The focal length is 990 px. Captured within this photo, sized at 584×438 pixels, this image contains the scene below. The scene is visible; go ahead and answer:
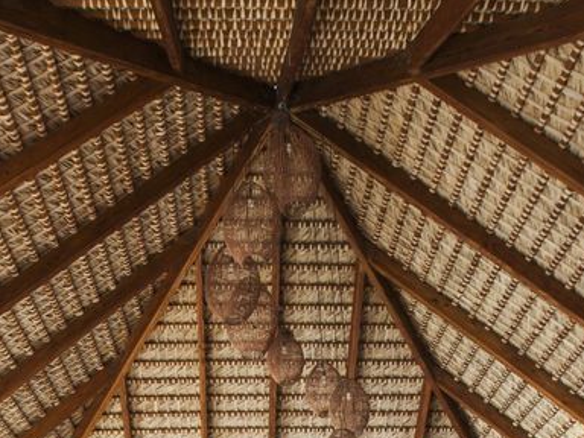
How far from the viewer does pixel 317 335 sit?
7.08 metres

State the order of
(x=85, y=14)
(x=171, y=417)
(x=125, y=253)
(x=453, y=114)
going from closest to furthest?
(x=85, y=14), (x=453, y=114), (x=125, y=253), (x=171, y=417)

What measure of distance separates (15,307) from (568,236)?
10.4 feet

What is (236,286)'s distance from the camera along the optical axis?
190 inches

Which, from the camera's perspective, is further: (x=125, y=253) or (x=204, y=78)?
(x=125, y=253)

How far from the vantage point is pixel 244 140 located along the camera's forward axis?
5.79 m

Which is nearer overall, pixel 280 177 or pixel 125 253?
pixel 280 177

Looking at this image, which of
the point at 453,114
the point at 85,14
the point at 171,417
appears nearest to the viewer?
the point at 85,14

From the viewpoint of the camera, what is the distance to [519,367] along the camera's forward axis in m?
6.33

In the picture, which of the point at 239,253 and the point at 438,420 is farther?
the point at 438,420

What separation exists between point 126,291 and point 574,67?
3.20 metres

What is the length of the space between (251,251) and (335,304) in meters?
2.21

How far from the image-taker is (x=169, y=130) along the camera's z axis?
5.38 m

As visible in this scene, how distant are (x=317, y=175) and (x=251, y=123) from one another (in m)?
0.98

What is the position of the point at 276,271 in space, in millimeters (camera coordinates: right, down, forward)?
(-107, 350, 6590)

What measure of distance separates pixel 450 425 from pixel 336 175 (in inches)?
97.7

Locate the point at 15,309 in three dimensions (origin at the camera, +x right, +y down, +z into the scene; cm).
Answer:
(-164, 54, 581)

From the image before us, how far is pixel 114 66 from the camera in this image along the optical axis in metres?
4.33

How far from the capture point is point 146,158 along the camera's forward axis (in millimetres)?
5491

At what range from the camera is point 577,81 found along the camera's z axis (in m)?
4.48

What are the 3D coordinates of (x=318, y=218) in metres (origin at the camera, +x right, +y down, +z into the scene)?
(0.17, -0.01, 6.48)

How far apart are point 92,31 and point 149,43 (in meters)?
0.39

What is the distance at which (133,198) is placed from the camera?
5630 millimetres
